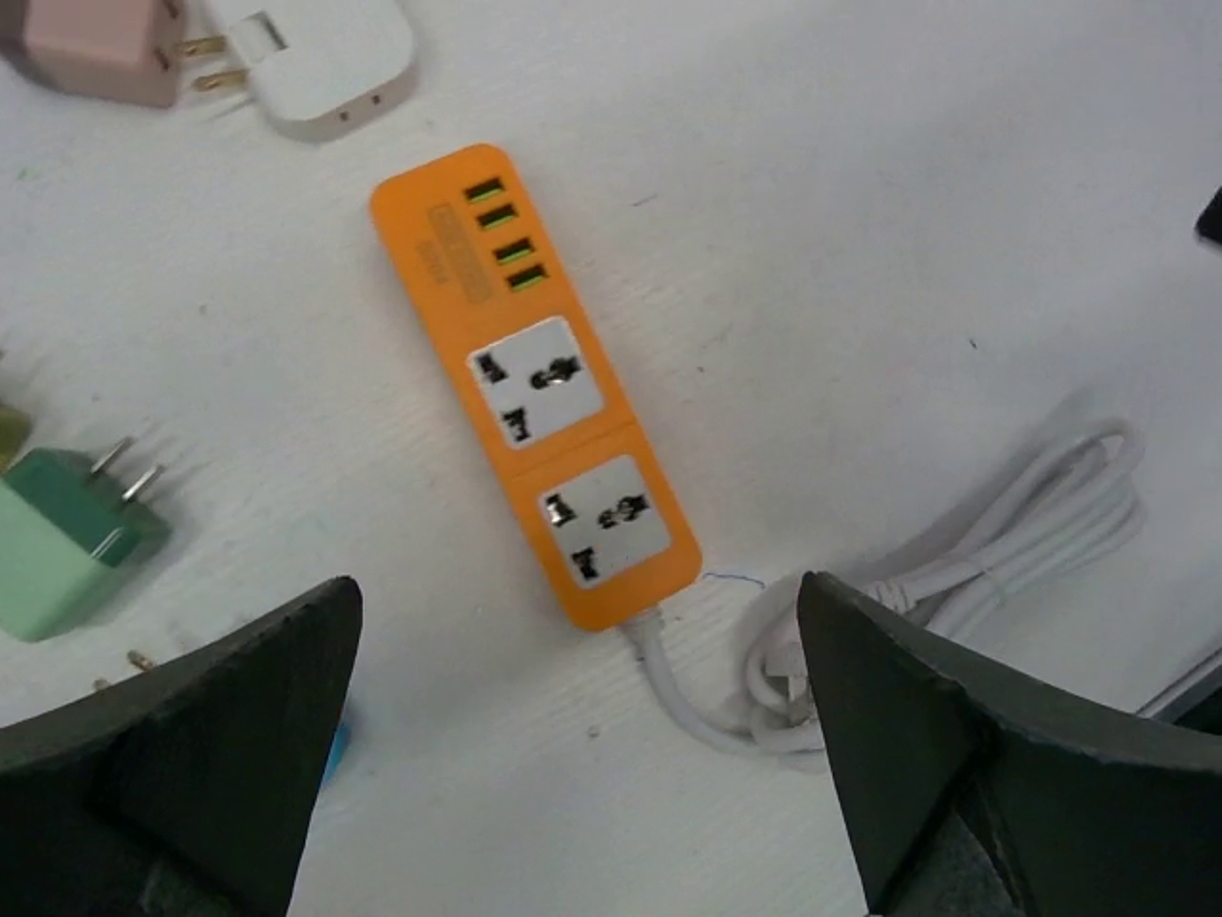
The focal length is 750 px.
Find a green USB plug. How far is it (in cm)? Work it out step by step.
Pixel: (79, 530)
Edges: (84, 455), (84, 616)
Size in pixels = 616 − 455 = 161 px
Physical size ≈ 5.0 cm
Depth = focal length × physical size / size in pixels = 750 × 5.0 / 161 = 23.3 cm
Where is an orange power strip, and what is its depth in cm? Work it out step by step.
Pixel: (461, 228)
Edges: (429, 164), (645, 607)
Size in pixels = √((645 − 429)² + (607 − 164)²) = 493 px
Physical size ≈ 15.7 cm
Depth = focal length × physical size / size in pixels = 750 × 15.7 / 493 = 23.9 cm
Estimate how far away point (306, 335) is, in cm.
25.4
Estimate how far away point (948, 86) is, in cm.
30.1
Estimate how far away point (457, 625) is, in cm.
25.7
